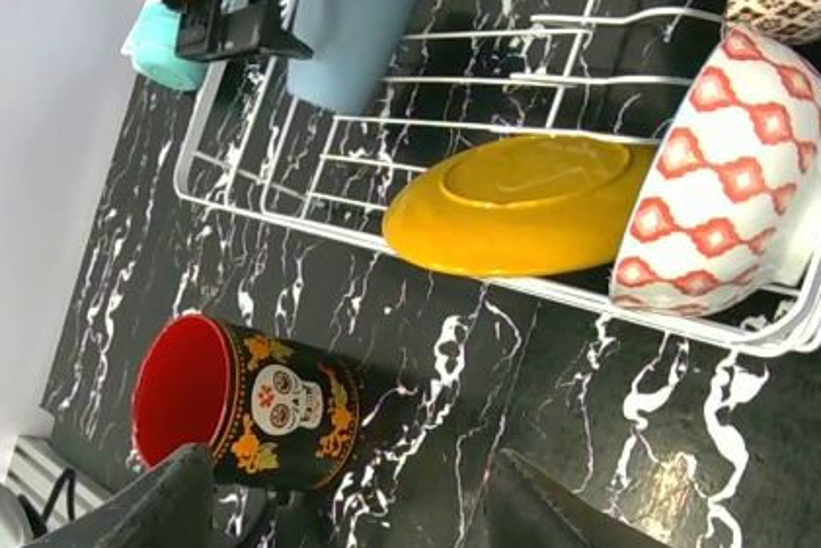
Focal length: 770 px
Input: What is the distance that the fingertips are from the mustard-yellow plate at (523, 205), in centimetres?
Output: about 20.9 cm
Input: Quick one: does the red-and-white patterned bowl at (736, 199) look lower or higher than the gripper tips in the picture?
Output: higher
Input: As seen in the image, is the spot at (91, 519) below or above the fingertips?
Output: below
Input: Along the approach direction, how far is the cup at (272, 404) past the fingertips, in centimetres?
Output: about 19.7 cm
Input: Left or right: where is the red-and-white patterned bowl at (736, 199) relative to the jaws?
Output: right
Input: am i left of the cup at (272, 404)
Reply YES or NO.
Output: NO
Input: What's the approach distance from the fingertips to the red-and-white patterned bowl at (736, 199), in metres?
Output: about 0.123 m
